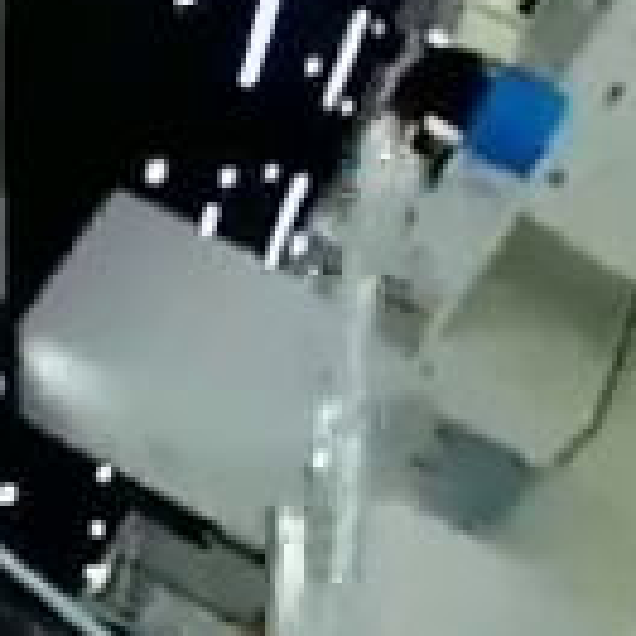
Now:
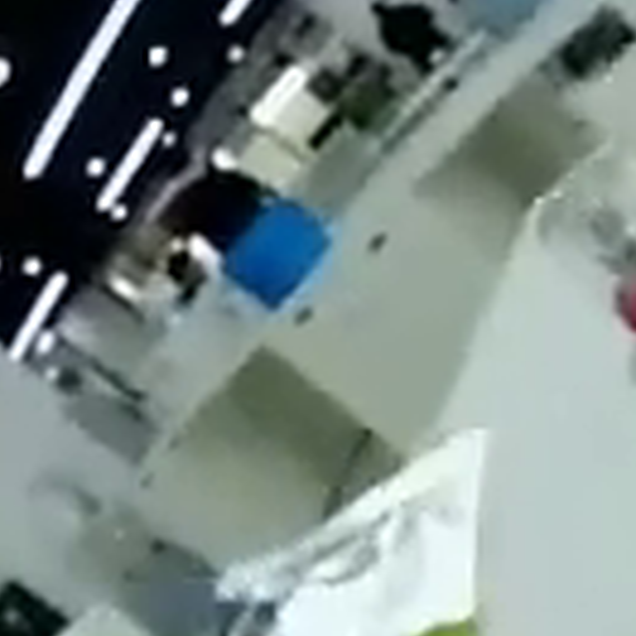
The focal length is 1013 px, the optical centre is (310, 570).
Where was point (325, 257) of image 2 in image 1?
[564, 117]
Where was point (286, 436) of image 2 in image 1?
[561, 305]
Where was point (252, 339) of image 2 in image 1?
[509, 211]
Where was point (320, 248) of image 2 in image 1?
[557, 108]
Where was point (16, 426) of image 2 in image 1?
[283, 332]
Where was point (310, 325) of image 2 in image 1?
[565, 188]
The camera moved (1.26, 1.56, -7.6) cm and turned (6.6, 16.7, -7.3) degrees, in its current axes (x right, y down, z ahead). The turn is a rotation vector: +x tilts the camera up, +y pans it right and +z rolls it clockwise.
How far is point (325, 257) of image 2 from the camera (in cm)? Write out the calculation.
Match in image 1: (564, 117)
Lens distortion: too large to triangulate
Depth by eye ≈ 306.7 cm
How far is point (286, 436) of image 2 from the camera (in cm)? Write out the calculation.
Match in image 1: (561, 305)
Lens distortion: too large to triangulate
Depth by eye ≈ 397.7 cm
